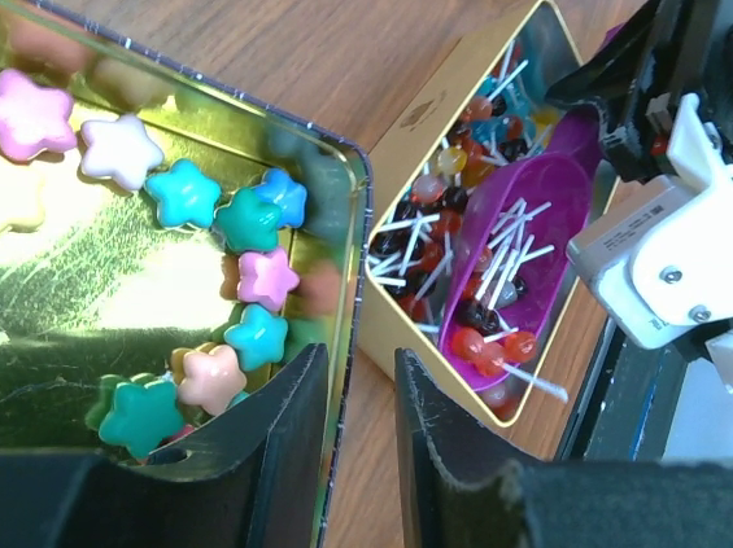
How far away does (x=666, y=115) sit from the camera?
16.4cm

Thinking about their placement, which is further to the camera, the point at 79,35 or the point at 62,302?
the point at 62,302

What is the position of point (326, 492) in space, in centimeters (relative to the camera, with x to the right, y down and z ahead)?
(-1.2, 6.6, 15.2)

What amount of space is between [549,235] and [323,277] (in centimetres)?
13.2

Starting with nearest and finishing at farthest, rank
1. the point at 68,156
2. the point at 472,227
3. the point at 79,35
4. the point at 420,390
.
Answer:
the point at 420,390
the point at 79,35
the point at 68,156
the point at 472,227

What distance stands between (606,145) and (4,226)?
194 millimetres

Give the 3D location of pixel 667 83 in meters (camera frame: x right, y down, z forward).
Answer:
(0.114, -0.072, 0.185)

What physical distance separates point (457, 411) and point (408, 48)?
0.712 feet

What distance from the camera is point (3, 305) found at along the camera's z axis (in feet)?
0.48

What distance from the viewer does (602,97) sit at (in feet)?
0.73

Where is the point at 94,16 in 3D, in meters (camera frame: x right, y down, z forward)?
(-0.090, -0.085, 0.169)

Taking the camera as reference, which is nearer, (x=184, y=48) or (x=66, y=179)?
(x=66, y=179)

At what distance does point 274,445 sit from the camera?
3.14 inches

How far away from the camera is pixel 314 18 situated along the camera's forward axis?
22.3cm

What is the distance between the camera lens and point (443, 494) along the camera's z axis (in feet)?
0.15

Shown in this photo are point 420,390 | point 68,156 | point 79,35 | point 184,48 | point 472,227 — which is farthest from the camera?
point 472,227

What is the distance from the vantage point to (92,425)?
159mm

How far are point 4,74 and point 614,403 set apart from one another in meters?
0.41

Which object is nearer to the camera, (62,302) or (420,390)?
(420,390)

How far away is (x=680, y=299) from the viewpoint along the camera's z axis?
14.3 centimetres

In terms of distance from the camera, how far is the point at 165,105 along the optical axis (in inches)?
6.30

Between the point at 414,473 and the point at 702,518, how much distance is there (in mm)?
50

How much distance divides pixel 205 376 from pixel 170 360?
0.045 feet
